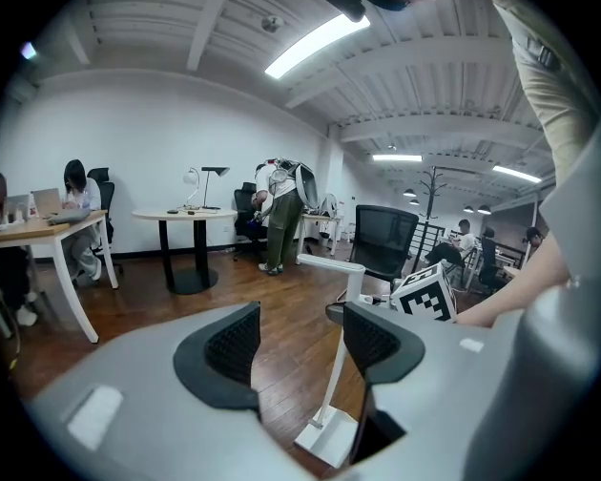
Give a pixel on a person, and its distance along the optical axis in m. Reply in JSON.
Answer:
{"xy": [280, 216], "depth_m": 1.468}

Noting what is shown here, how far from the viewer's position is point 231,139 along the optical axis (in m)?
1.725

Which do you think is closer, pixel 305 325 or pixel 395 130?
pixel 305 325

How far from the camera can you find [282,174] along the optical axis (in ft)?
4.447

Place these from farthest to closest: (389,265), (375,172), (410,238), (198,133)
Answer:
(375,172), (198,133), (389,265), (410,238)

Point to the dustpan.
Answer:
[329, 437]

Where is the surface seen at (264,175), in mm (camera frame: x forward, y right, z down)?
(1427, -381, -696)

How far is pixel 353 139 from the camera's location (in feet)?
9.184

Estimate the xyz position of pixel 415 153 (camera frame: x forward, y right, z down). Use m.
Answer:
(3.076, 3.301, -2.489)

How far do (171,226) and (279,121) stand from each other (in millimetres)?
2414

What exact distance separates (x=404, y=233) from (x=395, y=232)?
63 millimetres

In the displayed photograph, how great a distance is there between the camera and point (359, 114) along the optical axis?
2.217m

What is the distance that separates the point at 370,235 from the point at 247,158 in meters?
2.068

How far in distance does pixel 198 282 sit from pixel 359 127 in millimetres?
3938

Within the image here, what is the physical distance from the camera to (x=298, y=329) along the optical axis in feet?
3.163

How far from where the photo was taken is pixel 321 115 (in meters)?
2.511

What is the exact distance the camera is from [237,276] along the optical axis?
5.051 ft

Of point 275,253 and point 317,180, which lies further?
point 317,180

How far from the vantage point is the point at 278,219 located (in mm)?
1484
